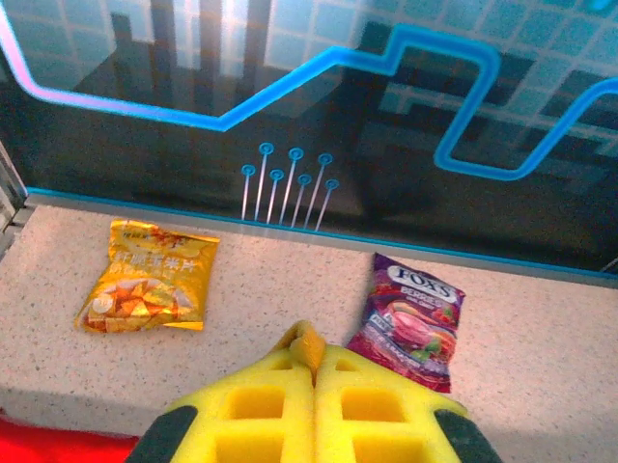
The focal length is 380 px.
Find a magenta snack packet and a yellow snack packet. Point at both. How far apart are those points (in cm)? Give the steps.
Magenta snack packet: at (412, 309), depth ≈ 46.6 cm
Yellow snack packet: at (153, 284), depth ≈ 41.8 cm
Gap across the image ≈ 30.5 cm
Depth gap = 46.6 − 41.8 = 4.8 cm
Distance = √(gap across the image² + depth gap²) = √(30.5² + 4.8²) = 30.9 cm
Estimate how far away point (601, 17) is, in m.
0.337
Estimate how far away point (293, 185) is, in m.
0.501
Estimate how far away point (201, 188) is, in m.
0.506
